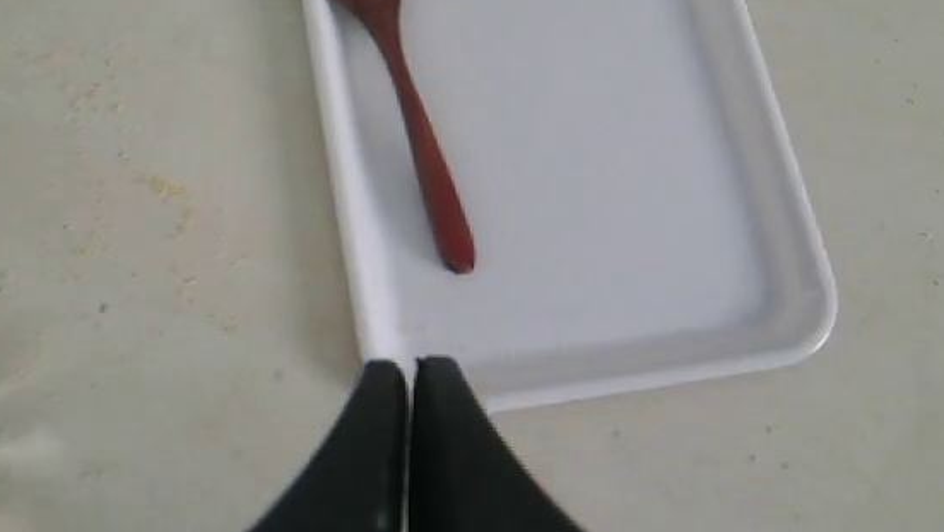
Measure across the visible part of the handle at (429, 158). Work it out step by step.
True size ~ 11.7 cm
Edge pixels: (386, 16), (464, 273)
Apparent size = sqrt((464 - 386)**2 + (273 - 16)**2) = 269 px
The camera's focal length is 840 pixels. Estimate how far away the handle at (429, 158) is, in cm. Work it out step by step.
Depth = focal length * true size / apparent size = 840 * 11.7 / 269 = 36.5 cm
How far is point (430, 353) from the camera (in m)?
0.341
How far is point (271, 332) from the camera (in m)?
0.343
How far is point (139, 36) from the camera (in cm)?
37.5
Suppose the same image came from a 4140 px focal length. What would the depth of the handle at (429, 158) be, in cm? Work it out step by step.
Depth = focal length * true size / apparent size = 4140 * 11.7 / 269 = 180.1 cm
